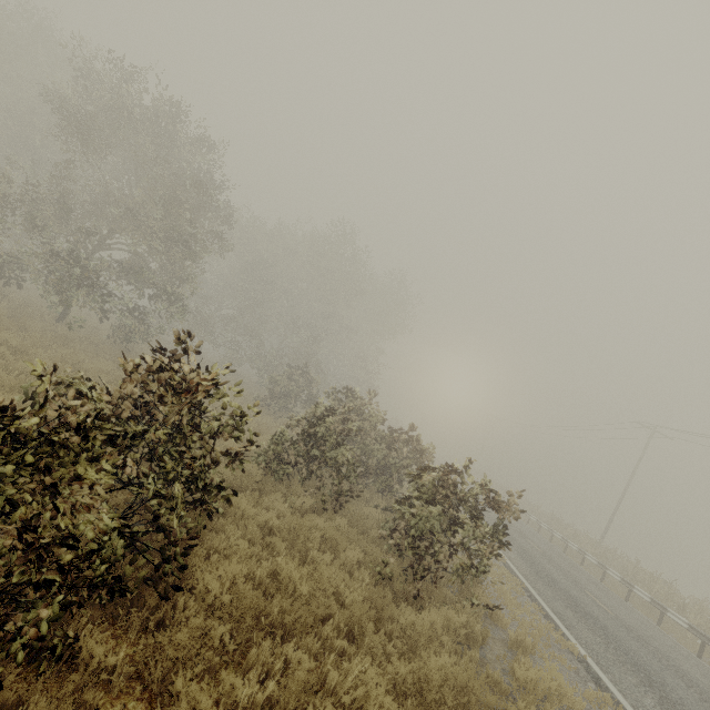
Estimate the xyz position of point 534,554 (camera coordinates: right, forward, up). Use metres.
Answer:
(8.45, 16.73, -9.39)

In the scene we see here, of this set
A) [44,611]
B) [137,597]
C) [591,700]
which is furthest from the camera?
[591,700]

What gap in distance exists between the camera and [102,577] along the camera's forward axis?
3129mm

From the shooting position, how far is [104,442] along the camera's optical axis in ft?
10.4

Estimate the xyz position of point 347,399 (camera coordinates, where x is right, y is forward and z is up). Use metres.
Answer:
(-0.31, 15.11, -1.91)

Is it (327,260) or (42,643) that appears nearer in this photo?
(42,643)

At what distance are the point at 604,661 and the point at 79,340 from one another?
67.5 ft

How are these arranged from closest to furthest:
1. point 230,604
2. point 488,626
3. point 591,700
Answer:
point 230,604 → point 591,700 → point 488,626

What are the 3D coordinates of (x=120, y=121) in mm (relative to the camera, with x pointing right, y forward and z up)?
(-9331, 14117, 9286)

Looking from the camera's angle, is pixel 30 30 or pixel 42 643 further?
pixel 30 30

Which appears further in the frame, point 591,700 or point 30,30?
point 30,30

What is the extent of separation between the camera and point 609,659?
8.49m

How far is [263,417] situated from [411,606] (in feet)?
42.5

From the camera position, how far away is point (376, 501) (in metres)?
12.0

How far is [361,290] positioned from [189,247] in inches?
817

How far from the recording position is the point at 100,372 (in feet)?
39.0

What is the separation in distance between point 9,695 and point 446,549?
6.08 metres

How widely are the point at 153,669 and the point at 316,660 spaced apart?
7.37ft

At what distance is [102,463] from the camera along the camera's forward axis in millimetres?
3262

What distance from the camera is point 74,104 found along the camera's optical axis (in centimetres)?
1459

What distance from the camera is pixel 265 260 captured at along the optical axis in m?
29.7

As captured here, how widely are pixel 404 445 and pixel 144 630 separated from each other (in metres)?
10.3

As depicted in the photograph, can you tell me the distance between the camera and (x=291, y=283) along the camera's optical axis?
32.3 metres
